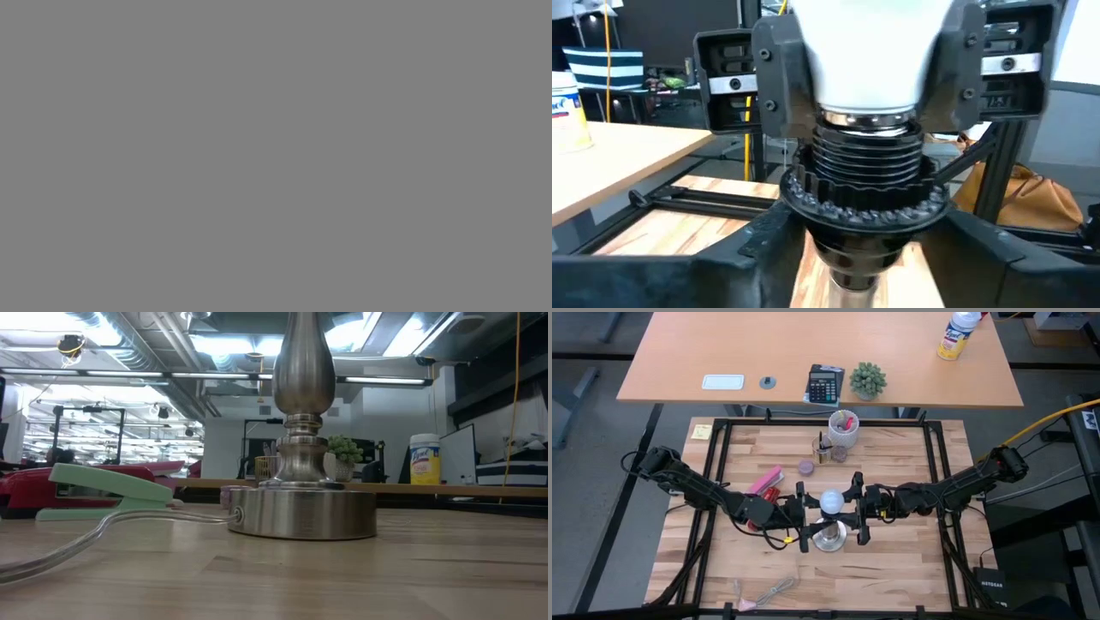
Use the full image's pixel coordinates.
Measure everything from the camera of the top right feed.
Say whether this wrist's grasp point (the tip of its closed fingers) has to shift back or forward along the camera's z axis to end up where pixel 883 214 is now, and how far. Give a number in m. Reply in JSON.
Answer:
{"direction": "back", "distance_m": 0.032}

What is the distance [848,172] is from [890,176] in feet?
0.04

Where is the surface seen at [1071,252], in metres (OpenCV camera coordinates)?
(0.495, 0.195, 0.556)

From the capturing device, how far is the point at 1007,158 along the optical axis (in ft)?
1.59

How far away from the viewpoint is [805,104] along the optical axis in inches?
5.45

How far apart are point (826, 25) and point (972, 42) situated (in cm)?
9.2

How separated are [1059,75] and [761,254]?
139.5 centimetres

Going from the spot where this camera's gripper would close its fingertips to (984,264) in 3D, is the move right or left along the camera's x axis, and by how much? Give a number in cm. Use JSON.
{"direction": "right", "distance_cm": 2.5}

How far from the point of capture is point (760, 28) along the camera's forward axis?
0.13m

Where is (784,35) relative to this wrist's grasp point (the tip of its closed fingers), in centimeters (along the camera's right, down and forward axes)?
(-3.1, -7.6, 1.9)

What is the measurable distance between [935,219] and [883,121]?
0.107 ft

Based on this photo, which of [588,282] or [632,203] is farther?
[632,203]

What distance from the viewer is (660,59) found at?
307.4cm

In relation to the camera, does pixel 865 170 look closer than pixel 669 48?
Yes

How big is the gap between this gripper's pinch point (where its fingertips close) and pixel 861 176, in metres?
0.04

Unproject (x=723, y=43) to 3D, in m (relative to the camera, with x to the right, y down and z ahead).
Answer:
(-0.057, -0.061, 0.148)

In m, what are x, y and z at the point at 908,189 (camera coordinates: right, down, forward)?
(0.023, 0.009, 0.078)

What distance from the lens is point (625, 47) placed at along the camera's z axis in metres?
3.04

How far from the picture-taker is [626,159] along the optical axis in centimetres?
75.4

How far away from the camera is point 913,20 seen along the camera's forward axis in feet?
0.21

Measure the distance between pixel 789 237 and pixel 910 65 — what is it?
5.9 cm

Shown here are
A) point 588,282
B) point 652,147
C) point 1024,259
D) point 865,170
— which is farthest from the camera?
point 652,147

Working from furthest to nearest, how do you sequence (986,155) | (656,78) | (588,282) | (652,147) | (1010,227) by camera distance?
(656,78) > (652,147) > (1010,227) > (986,155) > (588,282)

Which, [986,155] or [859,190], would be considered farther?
[986,155]

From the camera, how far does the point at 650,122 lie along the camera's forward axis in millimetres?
3078

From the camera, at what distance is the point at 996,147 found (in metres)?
0.48

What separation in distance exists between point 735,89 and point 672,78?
2.38 meters
